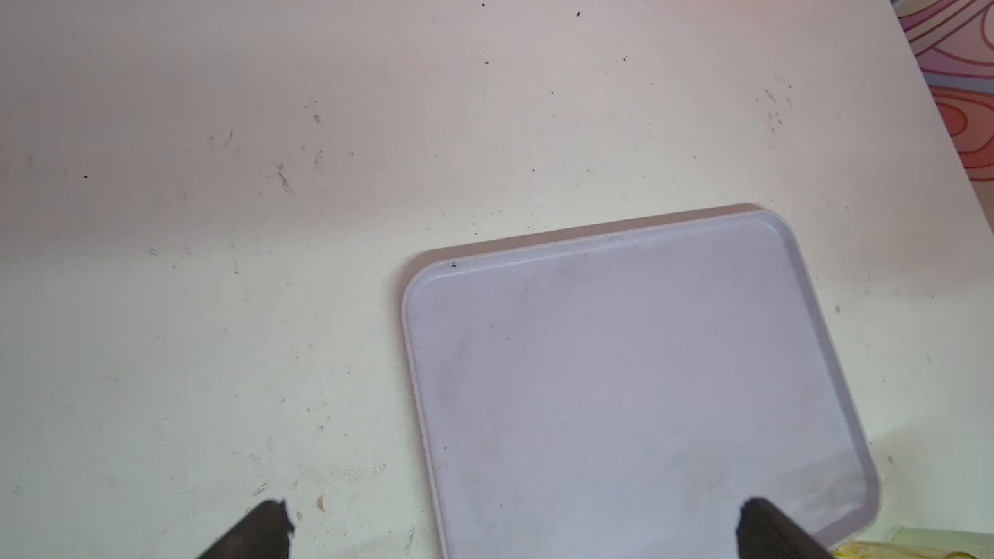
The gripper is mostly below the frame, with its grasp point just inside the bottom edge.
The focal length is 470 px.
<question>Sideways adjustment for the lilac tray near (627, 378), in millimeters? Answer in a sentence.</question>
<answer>To line the gripper up with the lilac tray near (627, 378), it needs to move 94 mm to the right.</answer>
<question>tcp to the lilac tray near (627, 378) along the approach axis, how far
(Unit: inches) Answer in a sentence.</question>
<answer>The along-axis distance from the fingertips to the lilac tray near (627, 378) works out to 8.9 in.</answer>
